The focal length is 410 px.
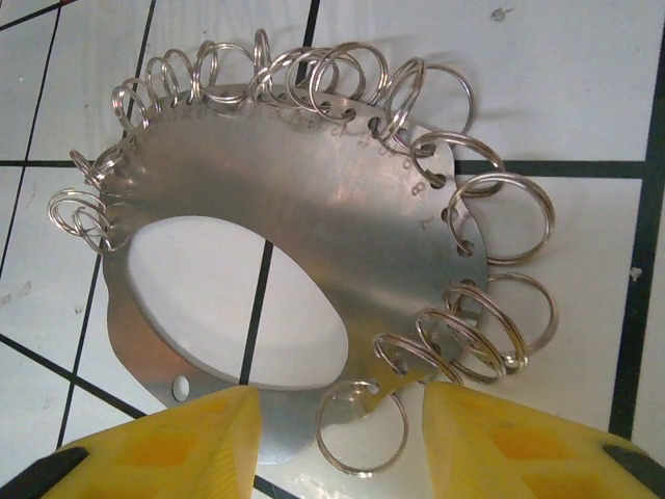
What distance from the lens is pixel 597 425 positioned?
0.276 ft

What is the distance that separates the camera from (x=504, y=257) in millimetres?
98

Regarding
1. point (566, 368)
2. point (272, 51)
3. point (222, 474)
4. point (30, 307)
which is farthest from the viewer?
point (30, 307)

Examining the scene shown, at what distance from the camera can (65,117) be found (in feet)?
0.738

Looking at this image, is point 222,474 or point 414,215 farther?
point 414,215

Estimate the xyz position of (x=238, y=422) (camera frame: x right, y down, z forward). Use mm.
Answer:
(-18, 32, 77)

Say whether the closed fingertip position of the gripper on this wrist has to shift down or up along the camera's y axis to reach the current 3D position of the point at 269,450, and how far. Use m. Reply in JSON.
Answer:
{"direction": "down", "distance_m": 0.025}

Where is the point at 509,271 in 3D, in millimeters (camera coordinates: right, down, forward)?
(42, 4, 97)

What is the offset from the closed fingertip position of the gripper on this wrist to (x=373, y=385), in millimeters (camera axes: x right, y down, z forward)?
(9, 1, 17)

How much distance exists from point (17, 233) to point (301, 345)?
0.690 ft

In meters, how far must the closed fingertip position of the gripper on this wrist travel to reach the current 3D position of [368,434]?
0.023

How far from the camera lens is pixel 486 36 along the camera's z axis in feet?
0.354

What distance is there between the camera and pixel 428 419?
0.290 feet

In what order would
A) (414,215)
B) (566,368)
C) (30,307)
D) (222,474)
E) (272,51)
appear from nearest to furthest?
(222,474)
(566,368)
(414,215)
(272,51)
(30,307)

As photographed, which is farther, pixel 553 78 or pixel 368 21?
pixel 368 21

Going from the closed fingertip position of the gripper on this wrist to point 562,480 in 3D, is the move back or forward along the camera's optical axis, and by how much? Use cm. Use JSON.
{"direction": "back", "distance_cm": 3.6}

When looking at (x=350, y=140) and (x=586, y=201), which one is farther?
(x=350, y=140)

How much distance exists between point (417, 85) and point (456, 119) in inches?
0.65

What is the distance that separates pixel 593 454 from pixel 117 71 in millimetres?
237

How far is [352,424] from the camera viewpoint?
0.112 m

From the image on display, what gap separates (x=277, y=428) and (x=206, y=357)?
38 mm

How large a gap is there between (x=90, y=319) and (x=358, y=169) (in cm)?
14.4

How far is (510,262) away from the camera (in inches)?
3.81

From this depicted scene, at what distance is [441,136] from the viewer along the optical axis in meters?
0.108

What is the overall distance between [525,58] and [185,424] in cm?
11.2

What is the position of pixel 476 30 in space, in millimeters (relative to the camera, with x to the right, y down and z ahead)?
(39, -60, 110)

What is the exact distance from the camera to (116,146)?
0.180 m
